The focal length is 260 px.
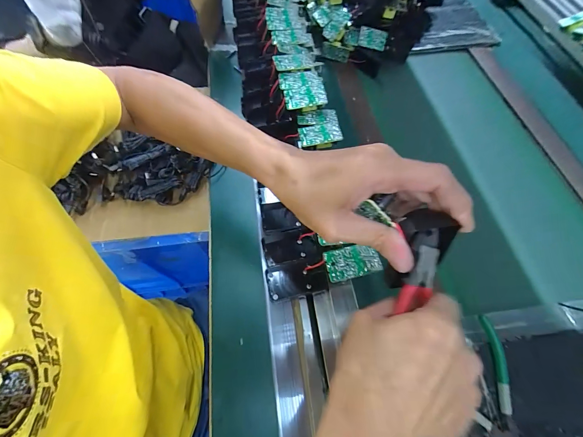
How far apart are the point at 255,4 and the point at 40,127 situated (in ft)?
1.764

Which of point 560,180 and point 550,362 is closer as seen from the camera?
point 550,362

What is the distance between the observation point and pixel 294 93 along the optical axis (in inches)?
16.60

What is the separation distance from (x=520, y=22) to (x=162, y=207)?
1028 millimetres

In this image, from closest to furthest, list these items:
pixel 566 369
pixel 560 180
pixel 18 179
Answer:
pixel 18 179
pixel 566 369
pixel 560 180

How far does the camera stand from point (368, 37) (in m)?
0.587

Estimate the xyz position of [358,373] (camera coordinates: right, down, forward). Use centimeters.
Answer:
(4.3, 9.8, 16.7)

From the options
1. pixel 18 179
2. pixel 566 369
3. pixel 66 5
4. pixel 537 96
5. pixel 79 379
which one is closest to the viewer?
pixel 18 179

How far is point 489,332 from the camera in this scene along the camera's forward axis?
1.031 feet

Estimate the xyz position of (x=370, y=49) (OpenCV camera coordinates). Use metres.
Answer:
(0.180, -0.388, 0.605)

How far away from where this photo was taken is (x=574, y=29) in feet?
1.937

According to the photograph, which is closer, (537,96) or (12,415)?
(12,415)

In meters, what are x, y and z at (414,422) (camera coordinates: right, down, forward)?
(0.070, 0.116, 0.150)

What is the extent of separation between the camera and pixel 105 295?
1.032 feet

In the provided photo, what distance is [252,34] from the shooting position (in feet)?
1.703

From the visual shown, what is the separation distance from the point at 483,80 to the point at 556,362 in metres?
0.600

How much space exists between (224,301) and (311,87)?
412 millimetres

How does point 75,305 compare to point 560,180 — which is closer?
point 75,305

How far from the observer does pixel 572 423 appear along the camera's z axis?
279mm

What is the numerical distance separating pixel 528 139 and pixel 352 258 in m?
0.538

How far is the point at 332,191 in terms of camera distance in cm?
19.2

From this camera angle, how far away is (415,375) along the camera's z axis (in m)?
0.156

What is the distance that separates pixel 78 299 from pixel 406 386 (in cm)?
32.7
